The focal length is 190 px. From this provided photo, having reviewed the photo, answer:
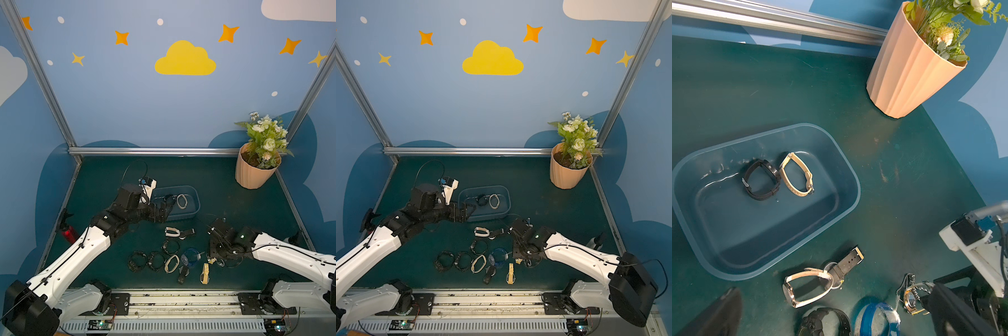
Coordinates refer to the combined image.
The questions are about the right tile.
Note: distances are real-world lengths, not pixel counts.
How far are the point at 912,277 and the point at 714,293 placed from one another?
33.0 cm

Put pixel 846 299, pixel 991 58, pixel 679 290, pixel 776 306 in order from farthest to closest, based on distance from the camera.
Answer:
pixel 991 58, pixel 846 299, pixel 776 306, pixel 679 290

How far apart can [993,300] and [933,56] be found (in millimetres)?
405

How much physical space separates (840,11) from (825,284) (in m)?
0.557

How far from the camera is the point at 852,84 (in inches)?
20.63

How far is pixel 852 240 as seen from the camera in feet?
1.107

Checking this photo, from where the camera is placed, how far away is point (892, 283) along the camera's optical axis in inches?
13.26

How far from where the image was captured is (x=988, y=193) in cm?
59.0

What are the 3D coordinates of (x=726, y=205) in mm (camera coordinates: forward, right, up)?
(267, -165, -52)

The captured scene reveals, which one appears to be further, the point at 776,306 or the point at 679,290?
the point at 776,306

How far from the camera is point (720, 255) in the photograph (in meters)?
0.241

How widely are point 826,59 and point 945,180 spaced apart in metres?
0.451

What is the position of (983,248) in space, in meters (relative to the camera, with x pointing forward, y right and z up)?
(0.234, 0.179, -0.095)

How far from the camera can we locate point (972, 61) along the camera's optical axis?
561mm

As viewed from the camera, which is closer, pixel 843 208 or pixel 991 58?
pixel 843 208

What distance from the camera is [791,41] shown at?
18.64 inches

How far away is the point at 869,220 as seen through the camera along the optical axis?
0.371m
